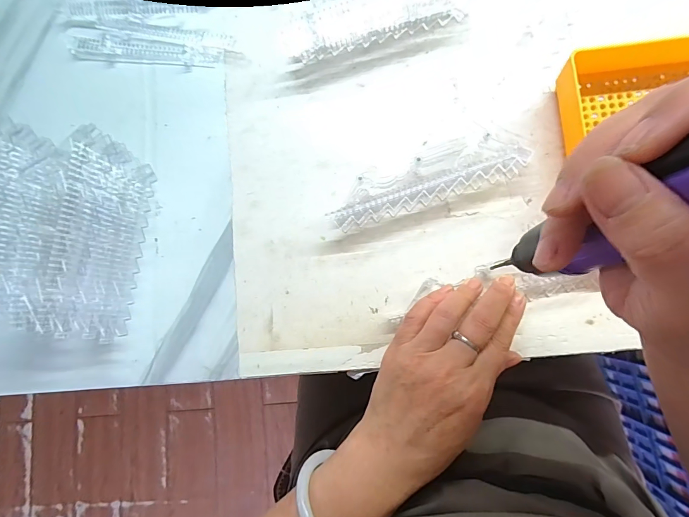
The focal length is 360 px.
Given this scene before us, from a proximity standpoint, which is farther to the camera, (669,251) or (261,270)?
(261,270)

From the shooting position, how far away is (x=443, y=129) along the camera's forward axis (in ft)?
1.05

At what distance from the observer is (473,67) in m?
0.32

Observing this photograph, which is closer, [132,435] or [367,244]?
[367,244]

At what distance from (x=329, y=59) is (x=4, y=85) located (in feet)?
1.15

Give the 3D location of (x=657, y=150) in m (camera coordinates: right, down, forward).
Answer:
(0.094, -0.033, 0.108)

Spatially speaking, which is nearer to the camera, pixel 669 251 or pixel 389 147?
pixel 669 251

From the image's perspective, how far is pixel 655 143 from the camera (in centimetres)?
10.8

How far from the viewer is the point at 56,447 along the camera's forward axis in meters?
1.08

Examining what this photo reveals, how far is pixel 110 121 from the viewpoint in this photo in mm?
363

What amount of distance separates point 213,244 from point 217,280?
3.3 cm

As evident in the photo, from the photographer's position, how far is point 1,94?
374mm

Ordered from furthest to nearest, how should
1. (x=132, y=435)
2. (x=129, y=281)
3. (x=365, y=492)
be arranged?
(x=132, y=435)
(x=129, y=281)
(x=365, y=492)

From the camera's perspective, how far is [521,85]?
315mm

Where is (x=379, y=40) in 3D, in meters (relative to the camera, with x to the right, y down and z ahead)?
(0.033, -0.205, 0.338)

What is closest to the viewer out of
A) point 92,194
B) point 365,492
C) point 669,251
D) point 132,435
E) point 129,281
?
point 669,251

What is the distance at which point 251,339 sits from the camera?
0.32m

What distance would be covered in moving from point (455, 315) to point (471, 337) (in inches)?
0.69

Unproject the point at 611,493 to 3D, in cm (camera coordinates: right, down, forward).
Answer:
(23.3, 20.5, 31.3)

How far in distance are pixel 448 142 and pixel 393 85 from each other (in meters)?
0.08

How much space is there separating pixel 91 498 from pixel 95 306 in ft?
3.72

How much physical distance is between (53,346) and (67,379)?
0.115 feet

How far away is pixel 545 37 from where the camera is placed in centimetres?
31.6
